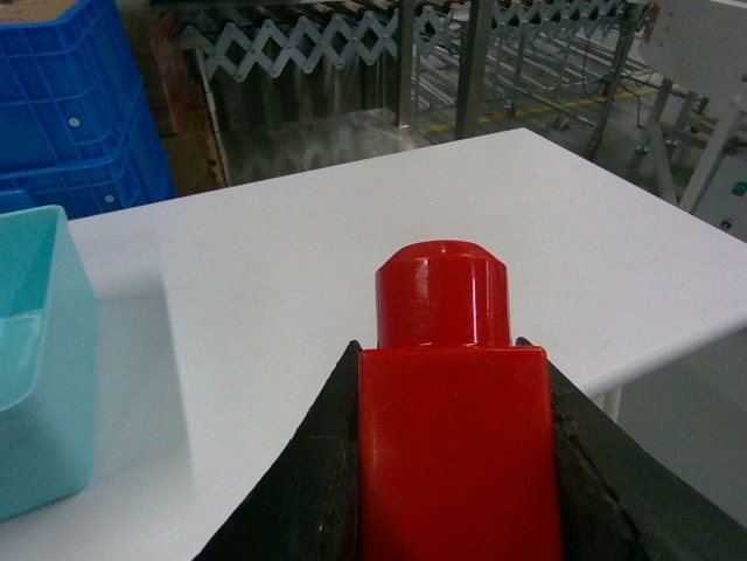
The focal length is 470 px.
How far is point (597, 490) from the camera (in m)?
0.07
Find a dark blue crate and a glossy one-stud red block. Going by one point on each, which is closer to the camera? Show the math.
Dark blue crate: at (133, 178), depth ≈ 69.4 cm
Glossy one-stud red block: at (458, 452), depth ≈ 7.3 cm
Comparison: 7.3 < 69.4
Answer: glossy one-stud red block
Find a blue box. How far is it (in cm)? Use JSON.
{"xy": [48, 300], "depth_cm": 31.2}
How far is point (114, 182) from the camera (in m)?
0.63
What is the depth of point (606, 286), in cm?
50.0
